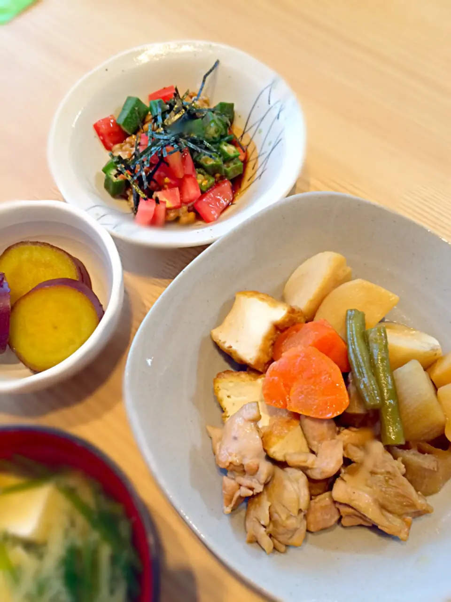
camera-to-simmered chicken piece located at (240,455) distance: 24.7 cm
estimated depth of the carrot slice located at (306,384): 25.6 cm
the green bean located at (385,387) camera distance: 26.0 cm
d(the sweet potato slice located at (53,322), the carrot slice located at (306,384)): 11.8 cm
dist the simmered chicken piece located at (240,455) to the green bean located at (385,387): 7.0 cm
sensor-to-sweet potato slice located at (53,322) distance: 27.3 cm
